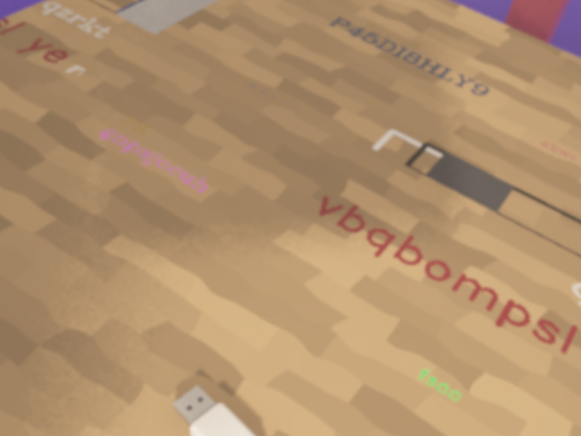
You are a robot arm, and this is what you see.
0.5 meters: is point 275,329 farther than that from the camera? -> nope
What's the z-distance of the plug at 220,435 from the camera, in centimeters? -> 22.3 centimeters from the camera.
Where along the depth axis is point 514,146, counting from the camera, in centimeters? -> Close to 38.0 centimeters.
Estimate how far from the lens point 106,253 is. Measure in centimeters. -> Somewhere near 28.8 centimeters.
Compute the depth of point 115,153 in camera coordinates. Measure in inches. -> Around 13.2 inches.
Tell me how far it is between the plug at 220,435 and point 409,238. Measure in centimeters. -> Close to 14.3 centimeters.
